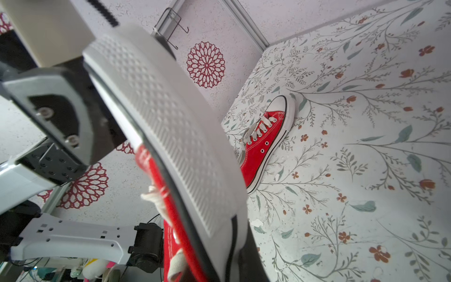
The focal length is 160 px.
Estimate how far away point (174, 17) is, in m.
0.56
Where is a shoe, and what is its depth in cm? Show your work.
Pixel: (265, 134)
Opposite edges: (246, 132), (275, 149)
Span in the image = sqrt((275 - 246)**2 + (149 - 132)**2) = 34 px
Physical span ~ 7.9 cm
Distance = focal length * physical span / span in the image = 160 * 7.9 / 34 = 37.2 cm
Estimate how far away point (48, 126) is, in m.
0.10
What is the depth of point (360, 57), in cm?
32.6
